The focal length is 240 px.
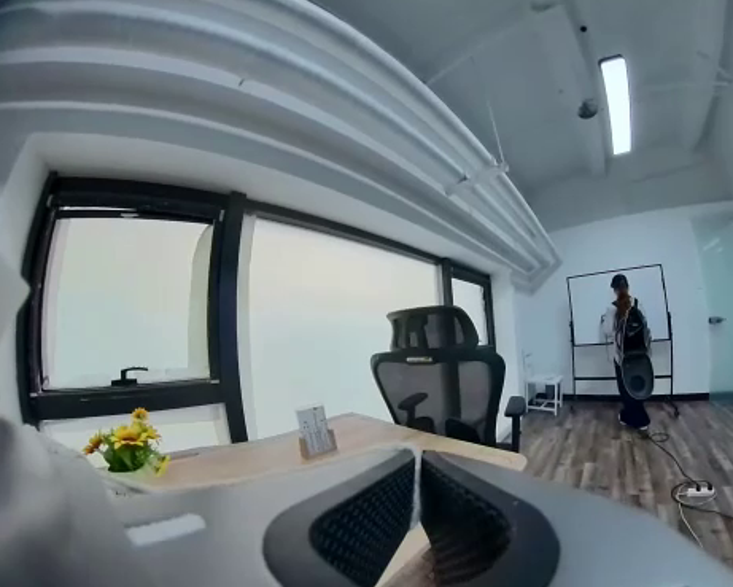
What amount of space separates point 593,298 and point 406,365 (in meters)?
2.813

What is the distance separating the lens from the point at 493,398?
2.101 feet

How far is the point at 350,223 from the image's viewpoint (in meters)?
1.511

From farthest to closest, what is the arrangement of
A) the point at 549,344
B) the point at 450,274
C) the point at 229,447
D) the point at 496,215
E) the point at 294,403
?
the point at 549,344, the point at 450,274, the point at 496,215, the point at 294,403, the point at 229,447

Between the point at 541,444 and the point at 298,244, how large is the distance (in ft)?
8.177

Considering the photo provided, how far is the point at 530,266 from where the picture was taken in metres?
2.799

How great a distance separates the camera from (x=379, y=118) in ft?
3.169

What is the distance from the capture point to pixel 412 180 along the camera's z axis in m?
1.432

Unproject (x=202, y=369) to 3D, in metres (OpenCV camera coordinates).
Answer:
(-0.740, 0.307, 0.970)

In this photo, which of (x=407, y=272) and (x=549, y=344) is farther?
(x=549, y=344)

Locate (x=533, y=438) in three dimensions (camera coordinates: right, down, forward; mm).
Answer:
(1552, 1360, 1647)

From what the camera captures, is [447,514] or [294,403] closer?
[447,514]

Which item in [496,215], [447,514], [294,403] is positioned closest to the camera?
[447,514]

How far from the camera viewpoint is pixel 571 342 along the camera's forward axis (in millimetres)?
2222

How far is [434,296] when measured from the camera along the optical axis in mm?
2058

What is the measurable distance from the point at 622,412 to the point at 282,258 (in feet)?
10.800

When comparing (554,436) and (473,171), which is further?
(554,436)

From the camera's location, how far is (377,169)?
1.334m

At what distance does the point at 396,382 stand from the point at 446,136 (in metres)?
1.139

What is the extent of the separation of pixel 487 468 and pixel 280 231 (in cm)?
141.7

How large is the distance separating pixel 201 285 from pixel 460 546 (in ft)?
4.162

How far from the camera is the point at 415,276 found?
194.6cm

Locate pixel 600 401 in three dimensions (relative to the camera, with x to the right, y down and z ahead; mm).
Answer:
(2860, 1269, 1881)
